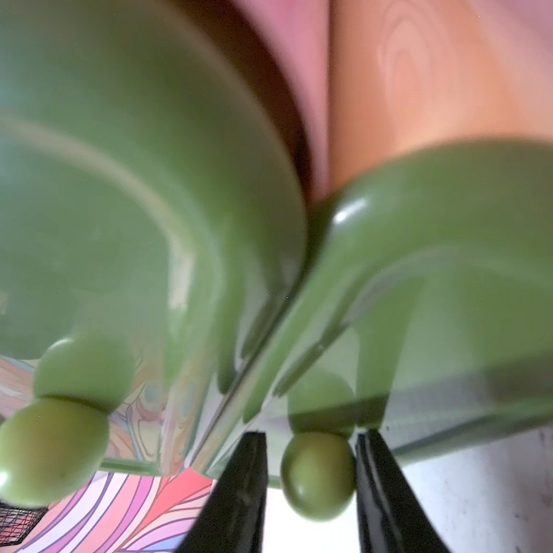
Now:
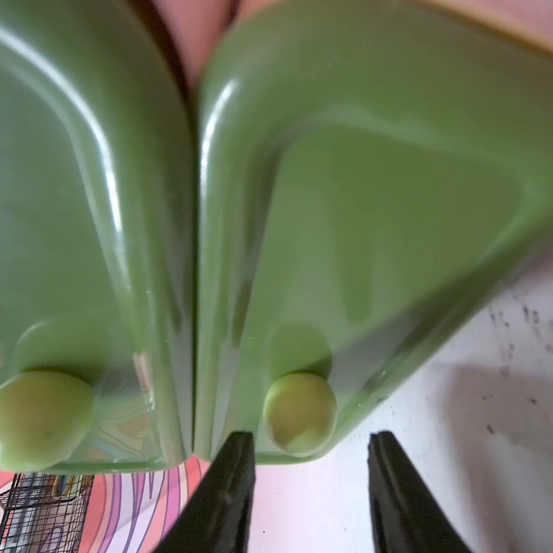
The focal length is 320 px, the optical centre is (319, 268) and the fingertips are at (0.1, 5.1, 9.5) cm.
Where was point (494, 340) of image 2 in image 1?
[539, 462]
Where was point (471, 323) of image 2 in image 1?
[522, 434]
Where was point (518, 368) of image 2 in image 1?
out of view
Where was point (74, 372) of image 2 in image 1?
[93, 403]
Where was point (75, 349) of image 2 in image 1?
[98, 384]
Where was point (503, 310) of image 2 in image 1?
out of view
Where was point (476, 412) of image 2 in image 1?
[505, 525]
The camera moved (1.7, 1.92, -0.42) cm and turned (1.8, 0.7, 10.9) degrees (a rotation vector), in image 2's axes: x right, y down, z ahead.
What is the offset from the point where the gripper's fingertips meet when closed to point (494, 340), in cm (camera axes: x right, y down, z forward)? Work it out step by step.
In image 1: (539, 462)
Lens distortion: small, but non-square pixels can throw off triangulation
Depth by eye ≈ 8.6 cm
Right of the camera = (x − centre x) × depth / focal length = (494 − 319) × 8.6 / 320 = 4.7 cm
Down from the camera = (y − centre y) × depth / focal length = (340 − 268) × 8.6 / 320 = 1.9 cm
From the fingertips = (right, down, depth) − fingertips = (4.7, 1.9, 8.6) − (0.1, 5.1, 9.5) = (4.6, -3.2, -0.9) cm
Between the fingers? no
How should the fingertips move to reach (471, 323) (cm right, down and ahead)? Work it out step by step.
In image 1: (522, 434)
Lens distortion: small, but non-square pixels can throw off triangulation
Depth by eye ≈ 9.4 cm
Right of the camera = (x − centre x) × depth / focal length = (471 − 319) × 9.4 / 320 = 4.5 cm
Down from the camera = (y − centre y) × depth / focal length = (323 − 268) × 9.4 / 320 = 1.6 cm
From the fingertips = (right, down, depth) − fingertips = (4.5, 1.6, 9.4) − (0.1, 5.1, 9.5) = (4.4, -3.5, -0.1) cm
Between the fingers? no
